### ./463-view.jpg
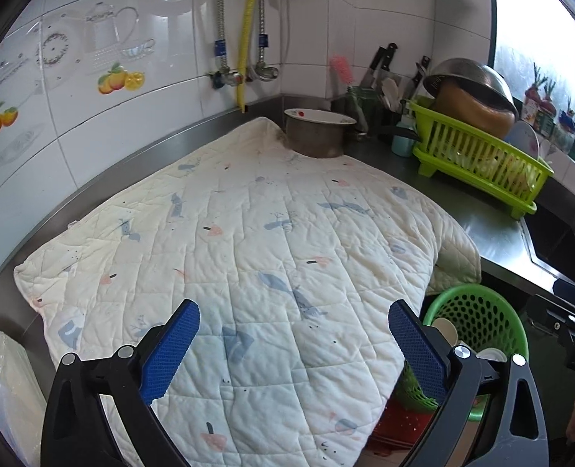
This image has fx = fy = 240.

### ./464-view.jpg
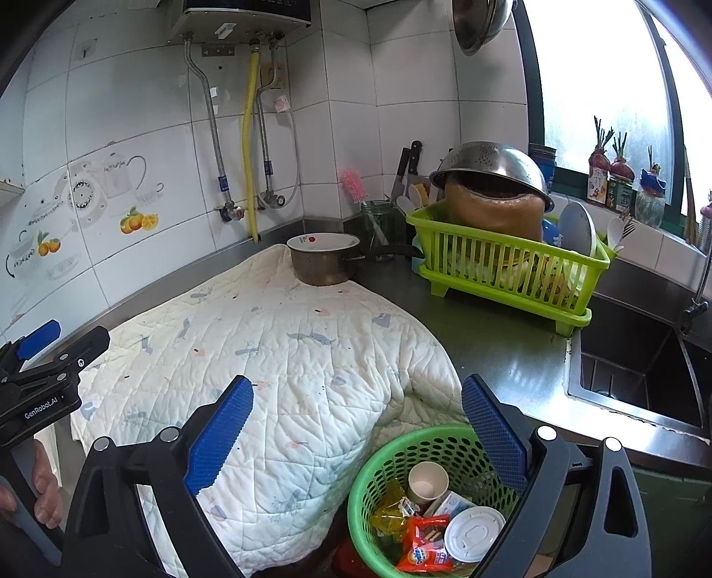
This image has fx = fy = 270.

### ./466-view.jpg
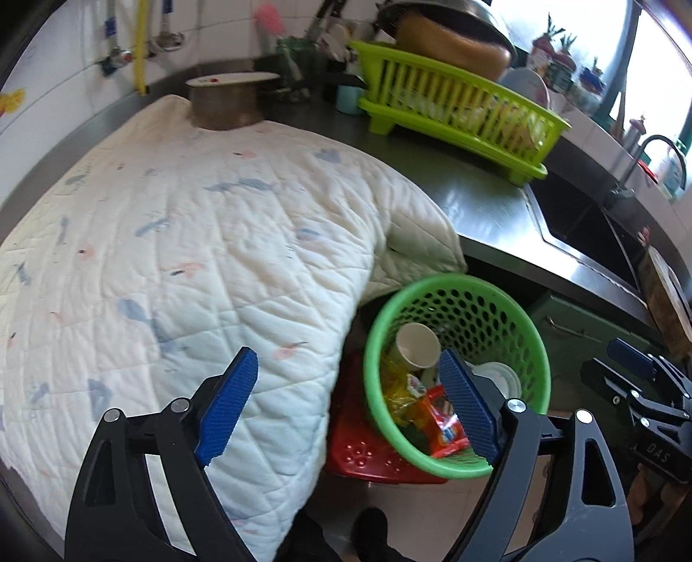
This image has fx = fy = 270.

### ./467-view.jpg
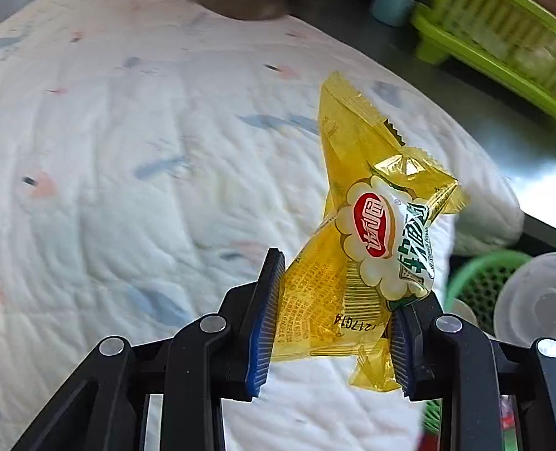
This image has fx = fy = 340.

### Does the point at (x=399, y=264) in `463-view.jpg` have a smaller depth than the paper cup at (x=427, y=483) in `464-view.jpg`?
Yep.

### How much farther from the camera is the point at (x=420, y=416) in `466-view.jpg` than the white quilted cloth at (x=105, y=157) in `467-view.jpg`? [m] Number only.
0.061

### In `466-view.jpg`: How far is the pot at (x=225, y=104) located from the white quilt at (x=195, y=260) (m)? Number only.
0.318

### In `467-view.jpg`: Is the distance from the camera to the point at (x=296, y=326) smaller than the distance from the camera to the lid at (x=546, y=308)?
Yep.

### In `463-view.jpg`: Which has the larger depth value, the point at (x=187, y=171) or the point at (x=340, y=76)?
point at (x=340, y=76)

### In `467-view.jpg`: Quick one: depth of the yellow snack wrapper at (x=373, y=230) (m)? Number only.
0.089

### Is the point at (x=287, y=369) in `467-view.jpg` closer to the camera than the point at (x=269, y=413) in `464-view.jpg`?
Yep.

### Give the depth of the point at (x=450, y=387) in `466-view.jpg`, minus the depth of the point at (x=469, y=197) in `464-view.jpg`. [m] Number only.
-0.341

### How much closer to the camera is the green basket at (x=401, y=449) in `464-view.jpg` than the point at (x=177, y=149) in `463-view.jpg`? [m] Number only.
0.068

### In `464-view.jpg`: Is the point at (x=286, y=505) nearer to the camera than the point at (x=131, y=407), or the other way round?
point at (x=286, y=505)

